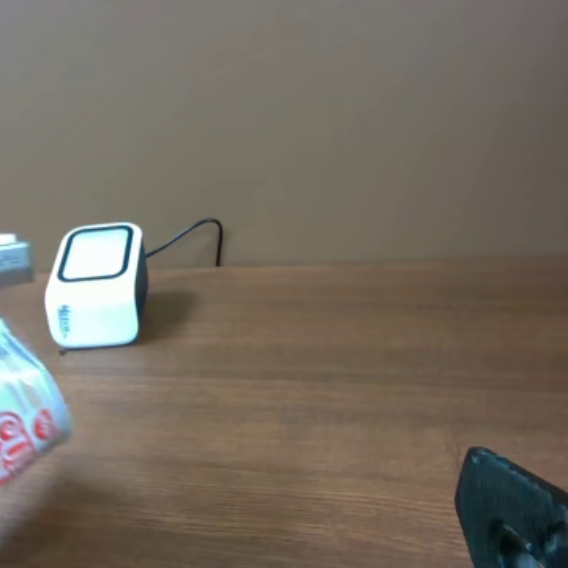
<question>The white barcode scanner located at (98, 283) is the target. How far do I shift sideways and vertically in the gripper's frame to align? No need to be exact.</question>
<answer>left by 4 in and down by 5 in</answer>
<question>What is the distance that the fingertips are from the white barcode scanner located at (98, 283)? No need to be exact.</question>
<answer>approx 16 in</answer>
